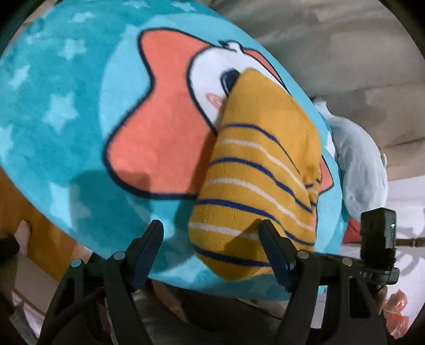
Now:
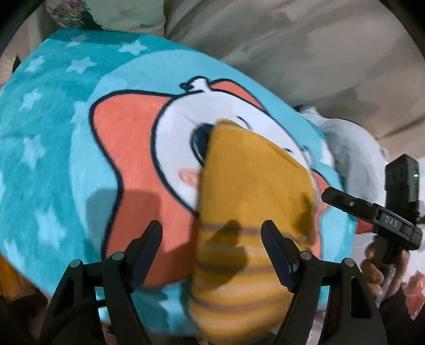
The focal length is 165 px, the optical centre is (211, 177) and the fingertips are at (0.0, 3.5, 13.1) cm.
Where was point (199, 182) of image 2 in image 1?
[222, 107]
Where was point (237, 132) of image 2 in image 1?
[264, 79]
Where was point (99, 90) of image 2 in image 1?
[150, 22]
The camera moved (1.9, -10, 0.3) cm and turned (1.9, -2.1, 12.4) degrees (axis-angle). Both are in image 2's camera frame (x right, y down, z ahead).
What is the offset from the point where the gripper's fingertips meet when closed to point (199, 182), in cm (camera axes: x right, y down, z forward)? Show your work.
Match in image 1: (222, 107)
Lens distortion: too large to triangulate
Depth ~ 22.1 cm
Right of the camera = (x - centre x) * depth / focal length = (199 - 211) * 22.1 / 165 = -1.6 cm
Down from the camera = (y - centre y) * depth / focal length = (182 - 177) * 22.1 / 165 = 0.7 cm
Offset = (right, down, depth) - fingertips = (-1.6, 0.7, 22.1) - (0.0, 3.5, 13.1) = (-1.6, -2.8, 9.0) cm
Would closing now pinch that exact spot? no
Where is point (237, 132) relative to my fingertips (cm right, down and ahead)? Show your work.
Match in image 1: (264, 79)
Lens distortion: too large to triangulate
Depth ~ 21.1 cm
Right of the camera ~ 3.5 cm
Down from the camera ~ -6.0 cm
Offset = (right, down, depth) - fingertips = (3.5, -6.0, 21.1) - (0.0, 3.5, 13.1) = (3.5, -9.5, 8.0) cm
Would closing now pinch that exact spot? no
